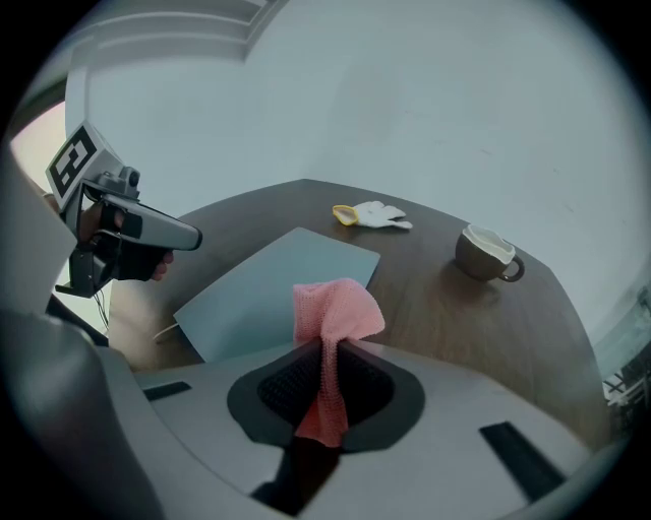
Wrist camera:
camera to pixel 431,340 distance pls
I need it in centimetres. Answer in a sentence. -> Pixel 431,340 is at a depth of 13.2 cm.
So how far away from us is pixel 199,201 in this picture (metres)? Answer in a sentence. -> Relative to the camera, pixel 199,201 sits at a depth of 0.464 m.
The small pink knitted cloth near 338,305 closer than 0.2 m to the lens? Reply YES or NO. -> YES
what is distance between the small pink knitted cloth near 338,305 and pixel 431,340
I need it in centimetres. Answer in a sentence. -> From the small pink knitted cloth near 338,305 to pixel 431,340 it is 11.3 cm.
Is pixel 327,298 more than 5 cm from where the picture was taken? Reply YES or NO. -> YES
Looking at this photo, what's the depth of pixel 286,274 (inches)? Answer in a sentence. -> The distance between the lens and pixel 286,274 is 7.1 in.
